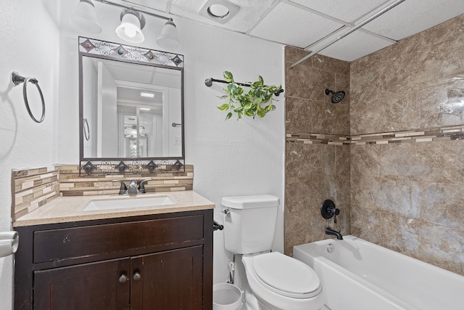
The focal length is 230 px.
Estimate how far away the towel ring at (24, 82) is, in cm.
95.3
